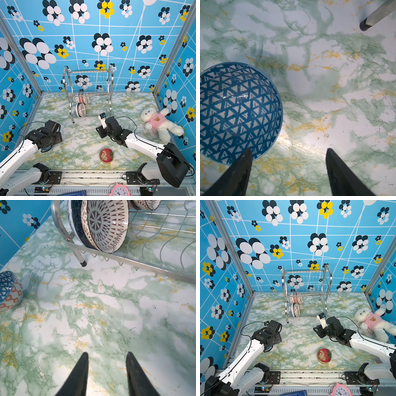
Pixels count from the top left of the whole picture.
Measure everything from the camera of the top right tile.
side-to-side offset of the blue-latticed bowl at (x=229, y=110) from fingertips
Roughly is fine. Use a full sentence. Measured left/right from the fingertips, the blue-latticed bowl at (x=229, y=110) sits 9 centimetres to the left.
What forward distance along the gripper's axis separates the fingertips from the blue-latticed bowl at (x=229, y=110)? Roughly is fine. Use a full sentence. For the fingertips to be even with the blue-latticed bowl at (x=229, y=110), the arm must advance 8 centimetres.
